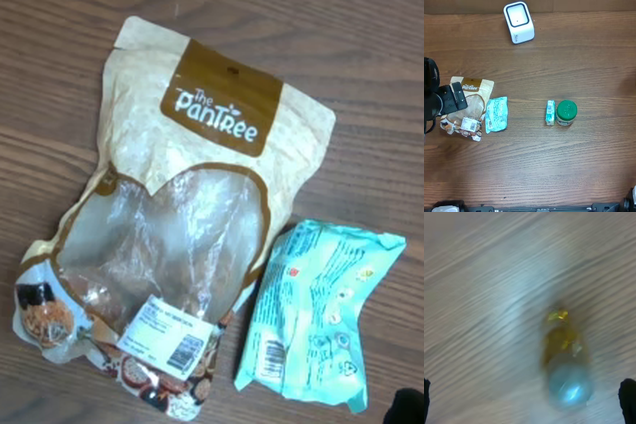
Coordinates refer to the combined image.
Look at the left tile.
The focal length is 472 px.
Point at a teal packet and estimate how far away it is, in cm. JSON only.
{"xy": [318, 314], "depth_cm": 29.1}
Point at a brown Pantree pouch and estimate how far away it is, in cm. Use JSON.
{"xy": [187, 199], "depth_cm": 27.9}
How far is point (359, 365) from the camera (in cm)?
28.7
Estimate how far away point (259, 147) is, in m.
0.290
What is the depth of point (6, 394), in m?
0.301
